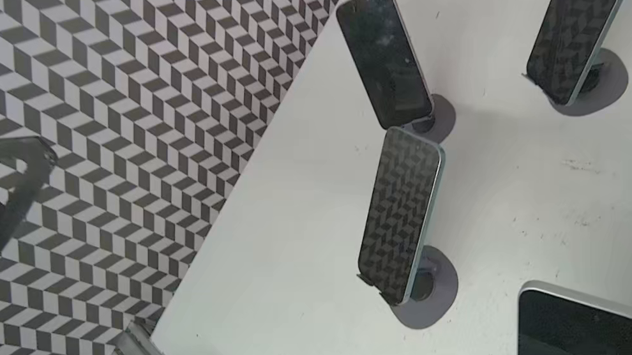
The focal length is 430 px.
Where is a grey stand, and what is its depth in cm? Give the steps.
Location: (434, 291)
Edge pixels: (409, 327), (447, 258)
Span in pixels = √((447 − 409)² + (327 − 258)²) = 79 px
Physical span ≈ 8.0 cm
Distance = focal length × physical span ÷ span in pixels = 430 × 8.0 ÷ 79 = 43.5 cm
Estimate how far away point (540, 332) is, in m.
0.25
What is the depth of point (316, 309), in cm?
52.5
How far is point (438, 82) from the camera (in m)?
0.58
